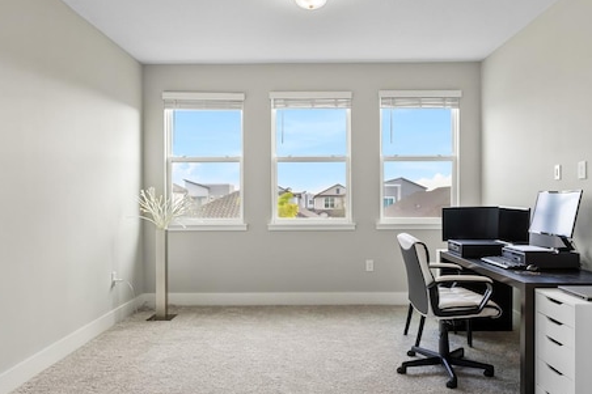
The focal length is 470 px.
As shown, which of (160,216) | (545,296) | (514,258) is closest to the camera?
(545,296)

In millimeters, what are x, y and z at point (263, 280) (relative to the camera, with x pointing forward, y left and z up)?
(5116, 344, -915)

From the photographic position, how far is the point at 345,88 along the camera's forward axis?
5048 mm

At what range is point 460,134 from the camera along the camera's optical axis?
503 cm

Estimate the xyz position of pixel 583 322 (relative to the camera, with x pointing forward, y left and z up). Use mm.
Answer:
(2149, -1360, -595)

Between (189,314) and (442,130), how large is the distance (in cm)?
331

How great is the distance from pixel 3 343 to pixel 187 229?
239 cm

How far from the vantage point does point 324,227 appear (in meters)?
5.07

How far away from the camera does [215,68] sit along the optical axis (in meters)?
5.12

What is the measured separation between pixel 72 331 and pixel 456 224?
3.27 m

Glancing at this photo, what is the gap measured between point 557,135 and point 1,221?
12.4 feet

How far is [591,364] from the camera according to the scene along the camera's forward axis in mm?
2136

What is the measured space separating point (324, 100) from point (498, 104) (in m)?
1.77

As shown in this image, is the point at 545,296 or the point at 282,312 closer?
the point at 545,296

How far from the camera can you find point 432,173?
5.10 metres

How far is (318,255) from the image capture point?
200 inches

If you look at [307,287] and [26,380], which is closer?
[26,380]

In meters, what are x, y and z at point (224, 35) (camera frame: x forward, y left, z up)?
(4.22, 0.63, 1.43)

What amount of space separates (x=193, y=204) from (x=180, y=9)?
7.16 feet

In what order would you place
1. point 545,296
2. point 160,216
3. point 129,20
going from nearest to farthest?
point 545,296, point 129,20, point 160,216

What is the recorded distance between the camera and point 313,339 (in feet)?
12.5

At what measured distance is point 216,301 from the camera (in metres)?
5.10
